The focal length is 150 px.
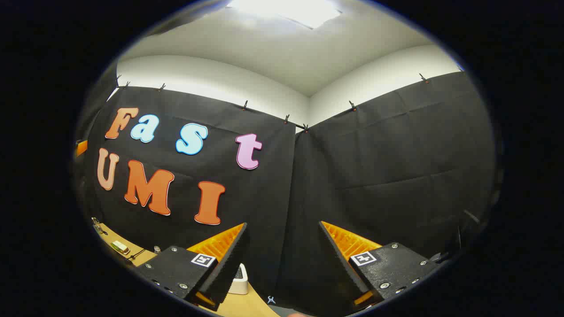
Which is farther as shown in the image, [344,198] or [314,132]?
[314,132]

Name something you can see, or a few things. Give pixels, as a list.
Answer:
- wooden table (248,307)
- tiny clip (270,300)
- bright ceiling light (286,10)

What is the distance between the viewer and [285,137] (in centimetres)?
112.2

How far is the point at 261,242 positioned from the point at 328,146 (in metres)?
0.87

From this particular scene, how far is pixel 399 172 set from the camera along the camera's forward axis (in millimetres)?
477

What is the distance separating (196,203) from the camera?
0.69 meters

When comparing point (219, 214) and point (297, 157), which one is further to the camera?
point (297, 157)

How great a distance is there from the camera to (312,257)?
2.135 feet

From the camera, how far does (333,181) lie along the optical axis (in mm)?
797

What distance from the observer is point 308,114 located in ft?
7.48

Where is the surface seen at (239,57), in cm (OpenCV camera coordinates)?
(-68.7, -183.8, 163.5)

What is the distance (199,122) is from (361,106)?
1099 millimetres

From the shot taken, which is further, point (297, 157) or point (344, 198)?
point (297, 157)

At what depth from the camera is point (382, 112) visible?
2.074 feet

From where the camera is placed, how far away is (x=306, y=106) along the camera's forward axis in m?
2.31

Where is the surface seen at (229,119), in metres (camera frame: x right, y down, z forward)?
(-0.380, -0.322, 0.948)

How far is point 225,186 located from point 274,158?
407 millimetres

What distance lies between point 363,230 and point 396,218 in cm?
18.0
